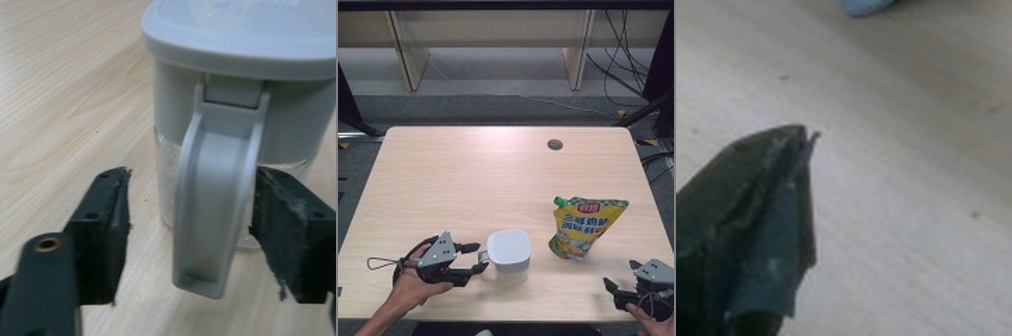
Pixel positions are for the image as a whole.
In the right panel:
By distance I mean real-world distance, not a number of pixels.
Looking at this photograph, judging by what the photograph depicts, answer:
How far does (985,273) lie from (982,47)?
60 millimetres

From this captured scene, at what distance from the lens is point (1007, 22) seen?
6.55 inches

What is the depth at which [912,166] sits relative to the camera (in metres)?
0.148

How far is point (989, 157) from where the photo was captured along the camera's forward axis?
14.7 centimetres

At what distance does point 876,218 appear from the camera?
0.143 metres

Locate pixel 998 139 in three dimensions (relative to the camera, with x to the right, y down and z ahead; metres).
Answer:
(0.035, -0.007, 0.149)

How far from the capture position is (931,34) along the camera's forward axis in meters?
0.167

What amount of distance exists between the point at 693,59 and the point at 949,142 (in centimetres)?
6.7

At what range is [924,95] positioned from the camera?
15.7cm

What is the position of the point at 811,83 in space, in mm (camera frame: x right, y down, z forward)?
(-7, -20, 164)

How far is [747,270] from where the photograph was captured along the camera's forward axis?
0.254 ft

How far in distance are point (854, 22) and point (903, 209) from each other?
0.056 metres

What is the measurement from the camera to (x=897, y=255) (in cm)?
13.8

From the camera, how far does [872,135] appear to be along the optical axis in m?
0.154

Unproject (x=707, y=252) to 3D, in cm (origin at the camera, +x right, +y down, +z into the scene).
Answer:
(-1.3, 0.8, 6.9)
